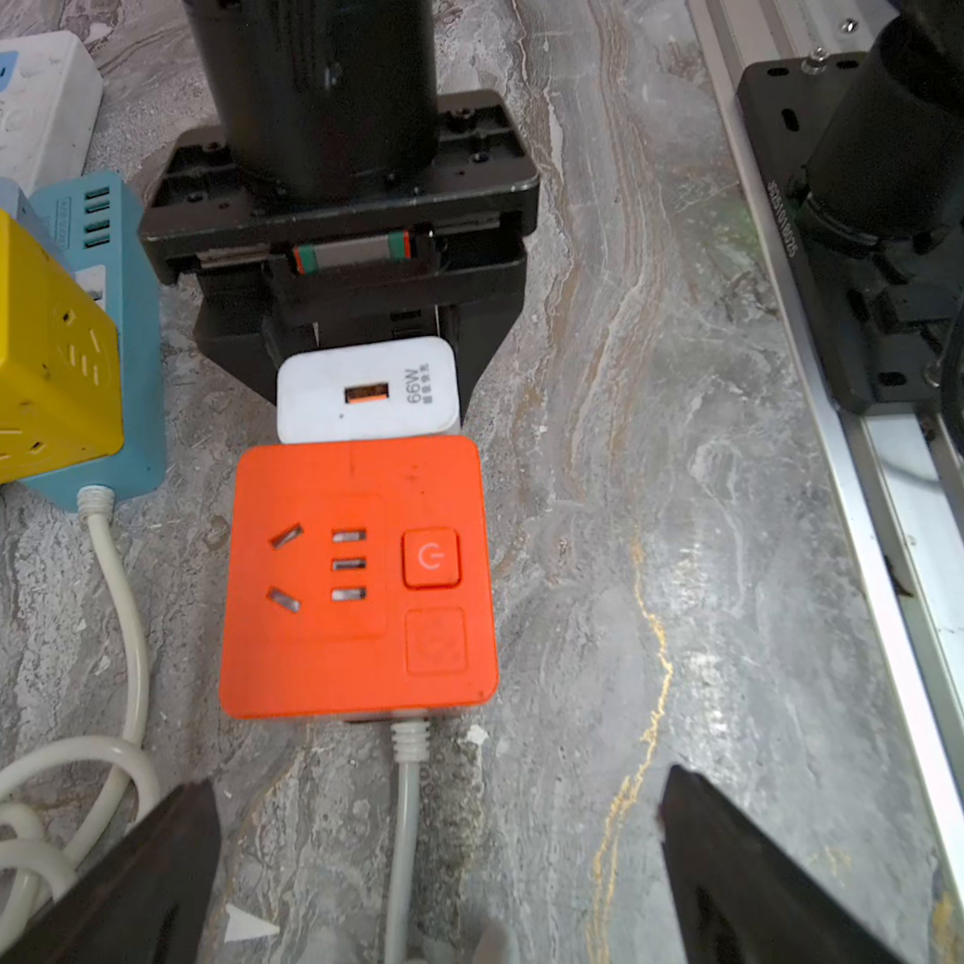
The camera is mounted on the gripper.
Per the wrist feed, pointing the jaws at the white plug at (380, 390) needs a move up.
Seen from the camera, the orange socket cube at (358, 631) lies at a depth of 13 centimetres.
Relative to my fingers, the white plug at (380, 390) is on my left.
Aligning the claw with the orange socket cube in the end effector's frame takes 2 centimetres to the left and 0 centimetres up.
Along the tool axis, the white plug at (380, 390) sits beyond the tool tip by 8 centimetres.
